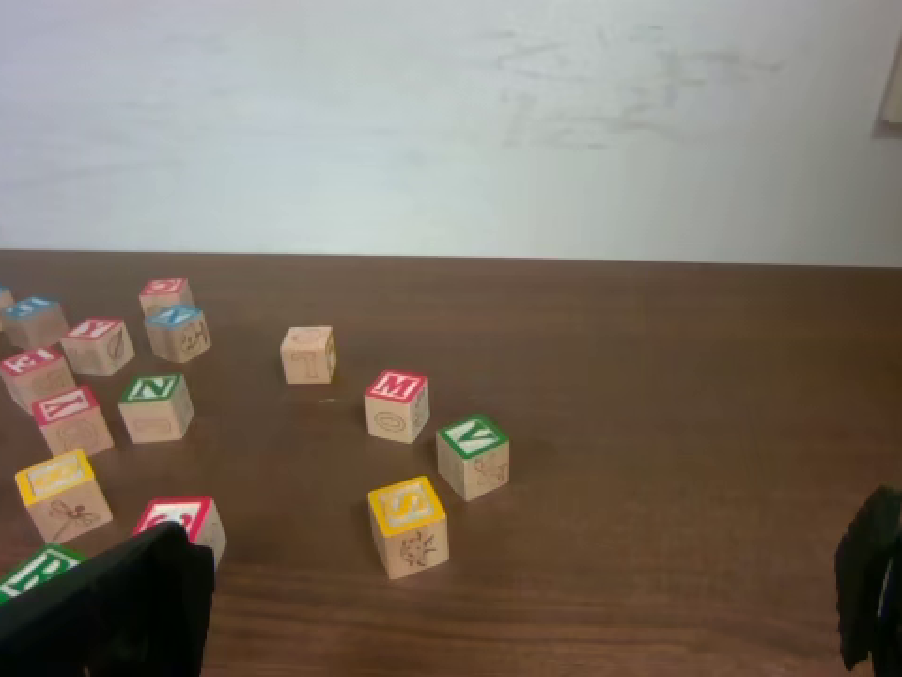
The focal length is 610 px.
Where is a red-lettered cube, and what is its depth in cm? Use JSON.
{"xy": [98, 348], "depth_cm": 42.3}
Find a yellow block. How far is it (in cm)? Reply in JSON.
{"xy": [49, 478], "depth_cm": 30.3}
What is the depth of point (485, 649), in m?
0.260
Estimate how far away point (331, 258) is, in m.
0.621
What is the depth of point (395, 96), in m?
0.549
